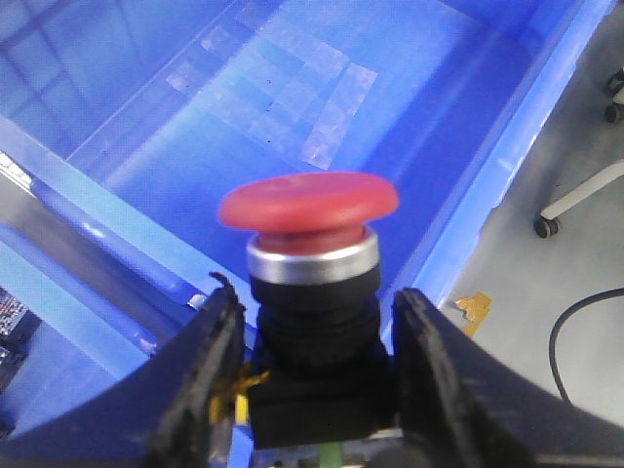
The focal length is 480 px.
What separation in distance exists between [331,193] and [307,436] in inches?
1.79

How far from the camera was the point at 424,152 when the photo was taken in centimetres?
45.7

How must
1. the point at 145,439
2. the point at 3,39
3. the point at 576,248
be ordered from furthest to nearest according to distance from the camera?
1. the point at 576,248
2. the point at 3,39
3. the point at 145,439

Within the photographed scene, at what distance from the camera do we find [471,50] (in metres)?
0.512

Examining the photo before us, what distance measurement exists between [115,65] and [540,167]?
4.233ft

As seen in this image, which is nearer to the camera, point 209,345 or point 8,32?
point 209,345

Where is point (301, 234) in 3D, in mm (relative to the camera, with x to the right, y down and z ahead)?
(-2, 4, 89)

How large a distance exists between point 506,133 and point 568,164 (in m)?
1.296

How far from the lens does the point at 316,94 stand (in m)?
0.477

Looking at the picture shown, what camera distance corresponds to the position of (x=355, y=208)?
0.088 meters

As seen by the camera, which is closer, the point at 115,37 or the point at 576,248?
the point at 115,37

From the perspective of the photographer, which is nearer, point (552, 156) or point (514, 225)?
point (514, 225)

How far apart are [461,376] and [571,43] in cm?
31.4

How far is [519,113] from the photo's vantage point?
0.911ft

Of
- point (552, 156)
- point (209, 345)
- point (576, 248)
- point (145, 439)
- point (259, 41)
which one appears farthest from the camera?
point (552, 156)

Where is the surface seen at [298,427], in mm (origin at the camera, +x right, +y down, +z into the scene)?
(-3, 40, 90)

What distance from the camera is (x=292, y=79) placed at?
0.482m

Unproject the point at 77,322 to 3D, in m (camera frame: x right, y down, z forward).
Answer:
(-0.104, 0.048, 0.212)

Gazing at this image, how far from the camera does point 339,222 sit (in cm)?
8.6

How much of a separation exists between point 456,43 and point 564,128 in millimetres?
1119

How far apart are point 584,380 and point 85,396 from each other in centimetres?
117.5

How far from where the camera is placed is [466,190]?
0.258 meters

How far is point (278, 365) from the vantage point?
9.4cm
